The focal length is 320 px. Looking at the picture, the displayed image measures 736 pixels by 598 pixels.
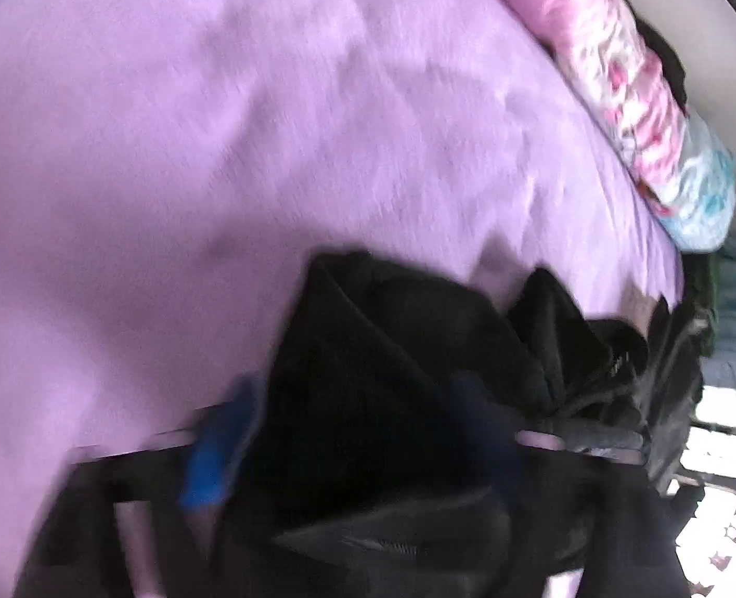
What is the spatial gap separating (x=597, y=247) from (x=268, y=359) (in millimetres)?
446

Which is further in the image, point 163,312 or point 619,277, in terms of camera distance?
point 619,277

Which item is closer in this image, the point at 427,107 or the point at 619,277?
the point at 427,107

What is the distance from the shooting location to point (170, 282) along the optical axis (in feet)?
0.46

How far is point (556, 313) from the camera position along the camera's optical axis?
23.3 cm

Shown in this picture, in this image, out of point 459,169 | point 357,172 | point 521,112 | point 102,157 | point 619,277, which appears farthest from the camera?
point 619,277

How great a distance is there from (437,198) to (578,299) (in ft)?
0.79

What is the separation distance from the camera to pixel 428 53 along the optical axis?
22.5 centimetres

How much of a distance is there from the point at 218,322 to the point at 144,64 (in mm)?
175

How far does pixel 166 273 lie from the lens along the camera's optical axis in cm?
14.0

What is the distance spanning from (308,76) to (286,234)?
11.8cm

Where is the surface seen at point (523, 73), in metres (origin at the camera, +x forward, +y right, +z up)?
(0.294, 0.201, 0.283)

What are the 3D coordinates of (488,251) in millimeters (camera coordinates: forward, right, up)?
(251, 100, 39)

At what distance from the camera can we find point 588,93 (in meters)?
0.35

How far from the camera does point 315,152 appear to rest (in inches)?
7.24

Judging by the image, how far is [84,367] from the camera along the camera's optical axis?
0.11 m

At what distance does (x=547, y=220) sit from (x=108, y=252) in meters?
0.37

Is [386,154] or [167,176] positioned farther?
[386,154]

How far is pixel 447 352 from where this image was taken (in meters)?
0.19

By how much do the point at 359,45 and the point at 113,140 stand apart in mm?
192

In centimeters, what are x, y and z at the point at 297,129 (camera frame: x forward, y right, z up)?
(17.8, -4.3, 10.7)

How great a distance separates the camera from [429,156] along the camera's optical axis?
0.733 feet

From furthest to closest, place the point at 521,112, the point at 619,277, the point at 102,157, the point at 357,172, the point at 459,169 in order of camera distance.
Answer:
the point at 619,277 → the point at 521,112 → the point at 459,169 → the point at 357,172 → the point at 102,157
